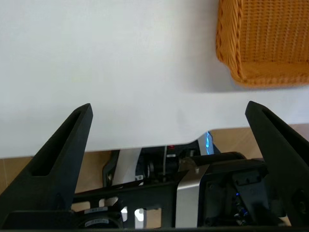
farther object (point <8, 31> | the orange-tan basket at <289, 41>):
the orange-tan basket at <289, 41>
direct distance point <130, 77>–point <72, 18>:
5 inches
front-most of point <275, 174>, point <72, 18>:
point <275, 174>
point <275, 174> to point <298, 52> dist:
17 inches
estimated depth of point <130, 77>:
13 inches
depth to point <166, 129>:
15 inches
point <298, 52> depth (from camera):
17 inches
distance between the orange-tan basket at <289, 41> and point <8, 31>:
19 inches
